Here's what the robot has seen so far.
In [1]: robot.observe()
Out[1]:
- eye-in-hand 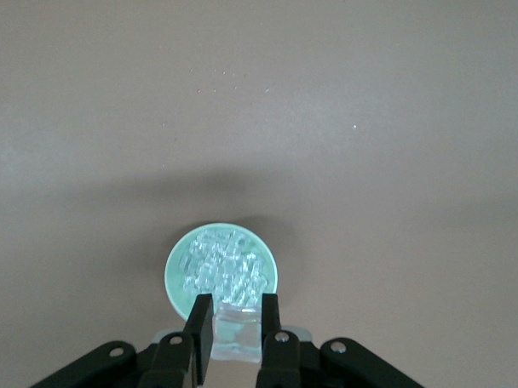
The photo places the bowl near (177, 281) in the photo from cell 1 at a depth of 41 centimetres.
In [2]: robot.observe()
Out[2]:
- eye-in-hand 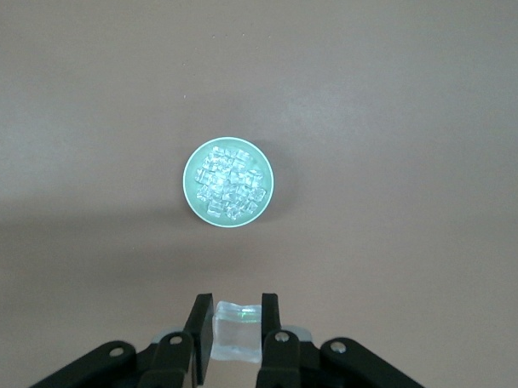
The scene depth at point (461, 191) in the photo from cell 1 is 44 centimetres.
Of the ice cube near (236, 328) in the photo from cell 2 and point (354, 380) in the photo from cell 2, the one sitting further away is the ice cube near (236, 328) in the photo from cell 2.
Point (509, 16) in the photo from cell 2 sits 50 centimetres from the camera.
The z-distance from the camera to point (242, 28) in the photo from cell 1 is 41 centimetres.
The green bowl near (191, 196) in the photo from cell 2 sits 50 centimetres from the camera.
